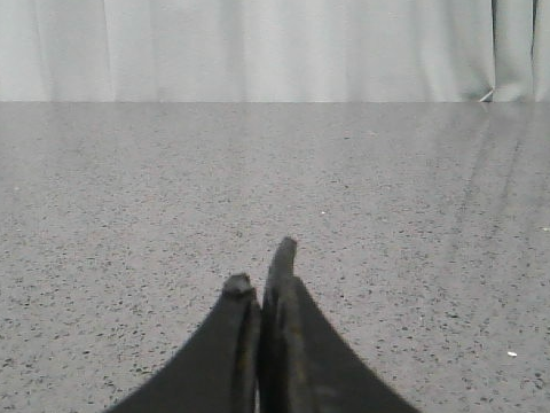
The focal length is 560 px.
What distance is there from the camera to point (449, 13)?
739 millimetres

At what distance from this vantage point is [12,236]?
38.3 cm

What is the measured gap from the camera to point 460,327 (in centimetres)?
28.7

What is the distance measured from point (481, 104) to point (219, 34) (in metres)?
0.37

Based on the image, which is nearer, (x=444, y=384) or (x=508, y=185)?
(x=444, y=384)

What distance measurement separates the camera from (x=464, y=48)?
75.7 cm

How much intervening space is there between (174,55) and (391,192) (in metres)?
0.42

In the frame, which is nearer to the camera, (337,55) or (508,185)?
(508,185)

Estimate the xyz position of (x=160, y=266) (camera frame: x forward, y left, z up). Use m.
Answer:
(0.344, 0.070, -0.037)

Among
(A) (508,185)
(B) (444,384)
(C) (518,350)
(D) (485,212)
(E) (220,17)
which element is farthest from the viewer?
(E) (220,17)

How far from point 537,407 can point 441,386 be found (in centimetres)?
3.8

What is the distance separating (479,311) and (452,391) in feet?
0.23

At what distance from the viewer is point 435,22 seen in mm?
746

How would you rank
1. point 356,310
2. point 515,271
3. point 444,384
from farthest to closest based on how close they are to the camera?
point 515,271 > point 356,310 > point 444,384

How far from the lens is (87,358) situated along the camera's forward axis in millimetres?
263

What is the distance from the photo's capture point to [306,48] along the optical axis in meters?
0.76

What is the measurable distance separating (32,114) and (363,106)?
0.43 meters

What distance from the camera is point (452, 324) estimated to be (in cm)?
28.9

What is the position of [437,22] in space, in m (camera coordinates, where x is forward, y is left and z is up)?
(0.746, -0.216, 0.245)

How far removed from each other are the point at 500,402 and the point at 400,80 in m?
0.60

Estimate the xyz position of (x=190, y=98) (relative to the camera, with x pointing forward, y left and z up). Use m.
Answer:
(0.780, 0.118, 0.151)

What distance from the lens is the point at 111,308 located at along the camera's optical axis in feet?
0.99

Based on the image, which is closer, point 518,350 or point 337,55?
point 518,350
